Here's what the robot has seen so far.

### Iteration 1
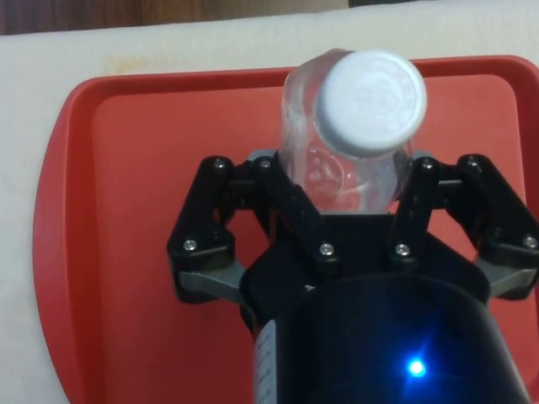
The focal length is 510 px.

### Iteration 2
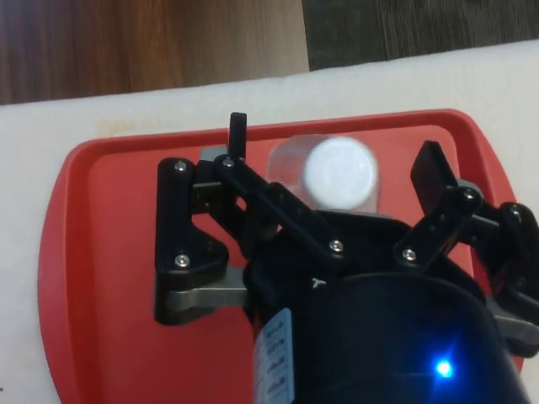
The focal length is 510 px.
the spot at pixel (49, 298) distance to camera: 40.0 cm
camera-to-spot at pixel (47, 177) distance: 43.8 cm
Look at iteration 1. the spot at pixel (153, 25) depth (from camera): 40.6 cm
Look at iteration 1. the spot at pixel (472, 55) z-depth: 39.9 cm
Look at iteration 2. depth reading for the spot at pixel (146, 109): 44.8 cm
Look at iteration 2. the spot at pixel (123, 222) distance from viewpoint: 43.6 cm
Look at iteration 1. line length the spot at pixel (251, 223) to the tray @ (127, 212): 9.1 cm
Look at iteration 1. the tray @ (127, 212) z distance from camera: 37.8 cm
